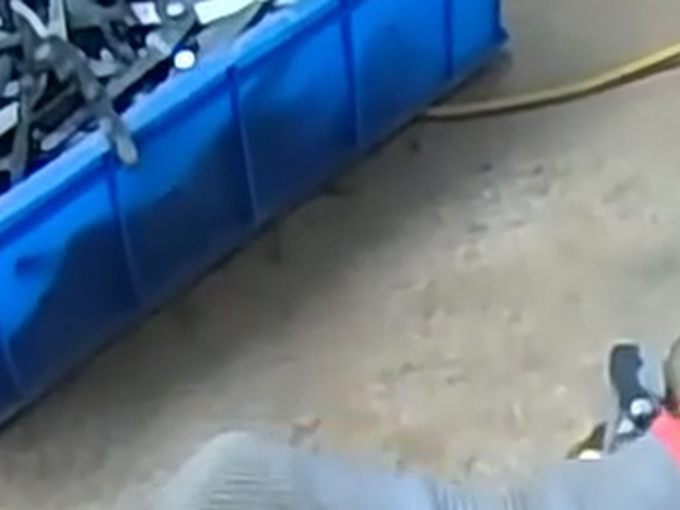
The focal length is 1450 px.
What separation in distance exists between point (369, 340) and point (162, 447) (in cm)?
14.1

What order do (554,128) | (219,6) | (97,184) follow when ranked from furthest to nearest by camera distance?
1. (554,128)
2. (219,6)
3. (97,184)

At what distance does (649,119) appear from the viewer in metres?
0.990

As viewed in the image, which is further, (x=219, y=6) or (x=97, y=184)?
(x=219, y=6)

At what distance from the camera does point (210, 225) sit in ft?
2.918

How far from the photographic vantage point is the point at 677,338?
2.790ft

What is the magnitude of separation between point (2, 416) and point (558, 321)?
0.325 m

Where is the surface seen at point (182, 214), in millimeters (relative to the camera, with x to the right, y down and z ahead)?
(-94, -24, 864)

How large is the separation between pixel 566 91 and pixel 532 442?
30.1cm

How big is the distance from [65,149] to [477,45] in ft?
1.063

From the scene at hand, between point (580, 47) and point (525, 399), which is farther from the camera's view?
point (580, 47)

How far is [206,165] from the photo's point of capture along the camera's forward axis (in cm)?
85.6

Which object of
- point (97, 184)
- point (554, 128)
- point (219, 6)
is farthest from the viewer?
point (554, 128)

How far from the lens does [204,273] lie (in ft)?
2.938

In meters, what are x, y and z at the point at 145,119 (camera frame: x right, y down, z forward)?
(-0.106, -0.074, 0.784)

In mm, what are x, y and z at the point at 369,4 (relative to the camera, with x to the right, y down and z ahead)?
(18, -154, 893)

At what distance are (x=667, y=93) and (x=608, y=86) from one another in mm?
39

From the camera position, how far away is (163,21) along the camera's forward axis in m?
0.869

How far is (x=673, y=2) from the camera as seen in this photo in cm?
107.9

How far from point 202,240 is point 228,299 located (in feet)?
0.130

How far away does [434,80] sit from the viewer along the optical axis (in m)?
0.984

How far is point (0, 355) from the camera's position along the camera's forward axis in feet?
2.645
